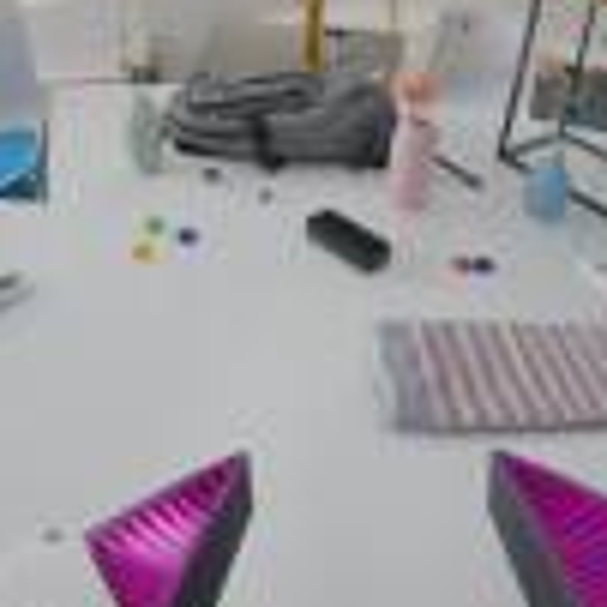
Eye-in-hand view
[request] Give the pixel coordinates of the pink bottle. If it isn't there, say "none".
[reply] (417, 159)
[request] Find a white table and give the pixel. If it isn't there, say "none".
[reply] (273, 405)
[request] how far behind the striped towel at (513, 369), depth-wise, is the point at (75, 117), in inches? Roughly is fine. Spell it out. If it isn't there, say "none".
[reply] Twenty-three inches
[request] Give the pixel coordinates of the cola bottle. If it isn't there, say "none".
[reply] none
